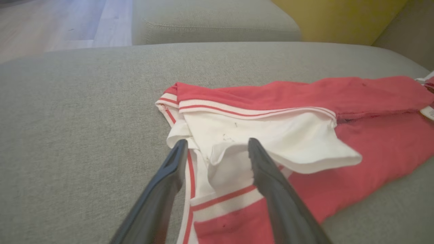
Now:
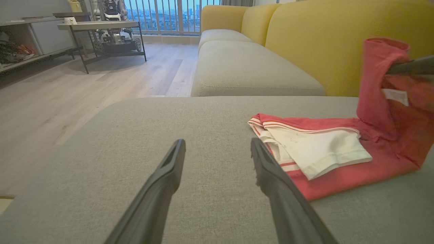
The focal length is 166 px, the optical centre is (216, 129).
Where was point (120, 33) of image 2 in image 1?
out of view
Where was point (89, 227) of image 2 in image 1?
out of view
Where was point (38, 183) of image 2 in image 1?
out of view
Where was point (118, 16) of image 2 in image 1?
out of view
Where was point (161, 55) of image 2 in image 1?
out of view
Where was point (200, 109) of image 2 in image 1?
[156, 73]
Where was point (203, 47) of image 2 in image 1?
out of view
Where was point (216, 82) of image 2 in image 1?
[168, 19]
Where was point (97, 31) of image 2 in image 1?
out of view
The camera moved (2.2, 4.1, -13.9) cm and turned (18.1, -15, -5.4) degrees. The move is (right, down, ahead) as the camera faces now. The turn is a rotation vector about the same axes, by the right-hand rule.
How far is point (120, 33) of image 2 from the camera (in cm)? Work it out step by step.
In image 1: out of view, so can't triangulate
Depth by eye ≈ 253.2 cm
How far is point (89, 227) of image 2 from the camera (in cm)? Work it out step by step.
In image 1: out of view, so can't triangulate
Depth by eye ≈ 17.8 cm
